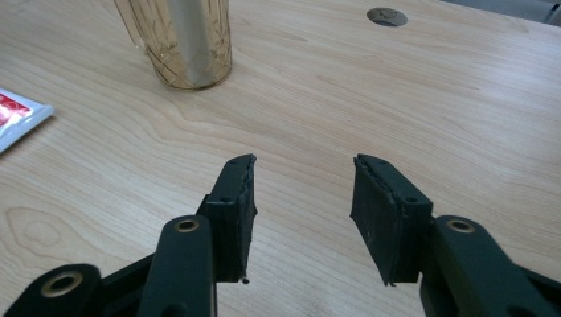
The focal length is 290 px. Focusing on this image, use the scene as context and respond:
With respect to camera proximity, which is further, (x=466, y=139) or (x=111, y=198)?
(x=466, y=139)

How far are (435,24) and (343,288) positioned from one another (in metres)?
0.34

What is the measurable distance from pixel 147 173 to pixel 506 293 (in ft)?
0.66

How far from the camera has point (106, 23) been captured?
0.33m

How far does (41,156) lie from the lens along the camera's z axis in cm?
20.7

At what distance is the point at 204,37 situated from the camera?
0.22 meters

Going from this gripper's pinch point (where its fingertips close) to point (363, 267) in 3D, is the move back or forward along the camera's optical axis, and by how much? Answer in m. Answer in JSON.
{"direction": "forward", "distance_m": 0.052}

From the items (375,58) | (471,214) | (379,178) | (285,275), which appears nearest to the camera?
(379,178)

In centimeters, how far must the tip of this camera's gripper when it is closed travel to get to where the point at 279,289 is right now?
7.9

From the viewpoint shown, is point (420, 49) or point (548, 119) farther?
point (420, 49)

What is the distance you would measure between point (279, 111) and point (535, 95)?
0.24m

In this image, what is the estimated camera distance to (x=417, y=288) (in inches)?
6.20

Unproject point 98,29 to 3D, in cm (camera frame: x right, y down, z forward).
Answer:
(-20.2, -14.4, 31.8)

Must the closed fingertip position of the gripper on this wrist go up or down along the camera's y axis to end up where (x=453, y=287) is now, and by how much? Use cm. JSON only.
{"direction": "down", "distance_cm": 1.9}

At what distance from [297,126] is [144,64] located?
0.17 meters

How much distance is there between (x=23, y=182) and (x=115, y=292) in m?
0.19

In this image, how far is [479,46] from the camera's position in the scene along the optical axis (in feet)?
1.03

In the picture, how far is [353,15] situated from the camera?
1.160 feet

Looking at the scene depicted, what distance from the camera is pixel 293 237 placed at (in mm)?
174

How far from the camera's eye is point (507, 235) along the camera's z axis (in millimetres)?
178

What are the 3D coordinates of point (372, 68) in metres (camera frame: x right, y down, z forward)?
(0.092, -0.090, 0.286)

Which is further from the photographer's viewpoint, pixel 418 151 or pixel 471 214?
pixel 418 151

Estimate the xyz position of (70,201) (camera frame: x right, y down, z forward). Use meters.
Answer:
(-0.136, 0.028, 0.185)

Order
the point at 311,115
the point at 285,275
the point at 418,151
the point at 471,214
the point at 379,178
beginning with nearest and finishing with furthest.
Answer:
1. the point at 379,178
2. the point at 285,275
3. the point at 471,214
4. the point at 418,151
5. the point at 311,115

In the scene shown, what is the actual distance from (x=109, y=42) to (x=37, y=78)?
7.5 cm

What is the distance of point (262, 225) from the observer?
7.04 inches

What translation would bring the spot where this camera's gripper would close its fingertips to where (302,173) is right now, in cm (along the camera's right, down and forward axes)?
(0.7, 0.4, 9.1)
